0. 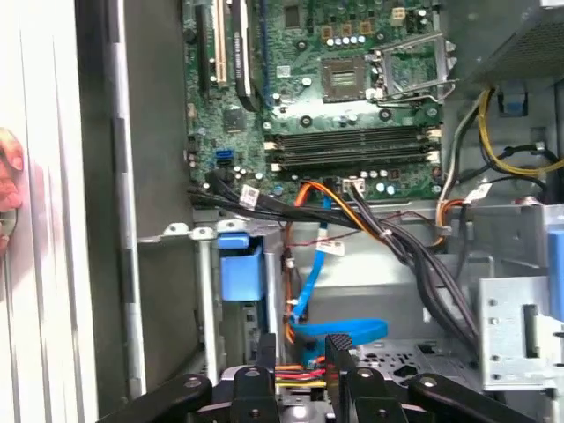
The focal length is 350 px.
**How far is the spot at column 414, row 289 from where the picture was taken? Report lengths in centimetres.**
34.8

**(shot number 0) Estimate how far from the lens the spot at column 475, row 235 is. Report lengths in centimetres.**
26.5

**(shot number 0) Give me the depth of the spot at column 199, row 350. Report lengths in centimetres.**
35.7

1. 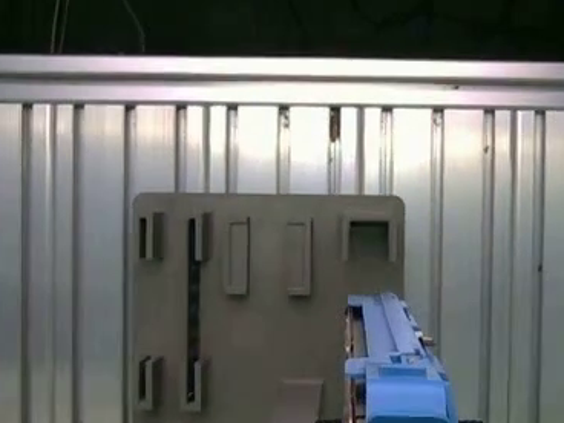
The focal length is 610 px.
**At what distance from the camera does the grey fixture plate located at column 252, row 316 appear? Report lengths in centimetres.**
47.0

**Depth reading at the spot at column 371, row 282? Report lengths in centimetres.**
45.9

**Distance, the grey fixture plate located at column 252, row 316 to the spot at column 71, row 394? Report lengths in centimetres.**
15.8

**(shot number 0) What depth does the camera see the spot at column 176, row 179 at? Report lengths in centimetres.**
31.2

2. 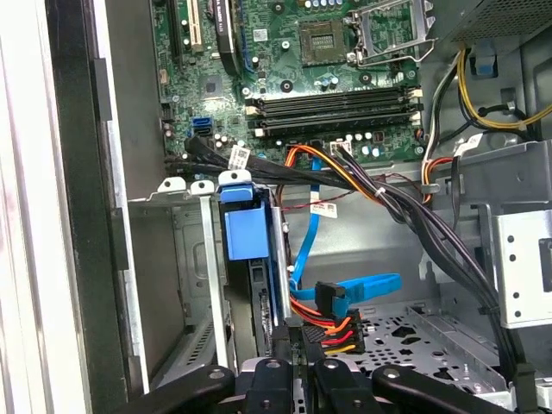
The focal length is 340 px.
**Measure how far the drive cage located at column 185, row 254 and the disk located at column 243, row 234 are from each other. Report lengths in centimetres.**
17.3

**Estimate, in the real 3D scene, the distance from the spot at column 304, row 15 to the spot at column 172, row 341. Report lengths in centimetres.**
31.7

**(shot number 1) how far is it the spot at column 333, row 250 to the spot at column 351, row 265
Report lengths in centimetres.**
1.8

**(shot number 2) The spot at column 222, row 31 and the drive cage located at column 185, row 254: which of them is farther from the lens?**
drive cage located at column 185, row 254

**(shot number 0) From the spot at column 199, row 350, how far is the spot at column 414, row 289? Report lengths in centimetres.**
22.6

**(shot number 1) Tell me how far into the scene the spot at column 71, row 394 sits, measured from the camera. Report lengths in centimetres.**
49.7

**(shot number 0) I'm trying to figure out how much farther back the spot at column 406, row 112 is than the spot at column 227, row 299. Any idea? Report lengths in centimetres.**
12.5

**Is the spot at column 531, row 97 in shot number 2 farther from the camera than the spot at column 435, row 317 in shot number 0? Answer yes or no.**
yes

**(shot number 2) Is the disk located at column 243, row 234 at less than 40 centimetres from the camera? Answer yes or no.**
yes

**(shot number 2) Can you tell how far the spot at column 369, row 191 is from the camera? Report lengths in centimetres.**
26.9

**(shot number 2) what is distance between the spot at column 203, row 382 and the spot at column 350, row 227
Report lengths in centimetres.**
26.3

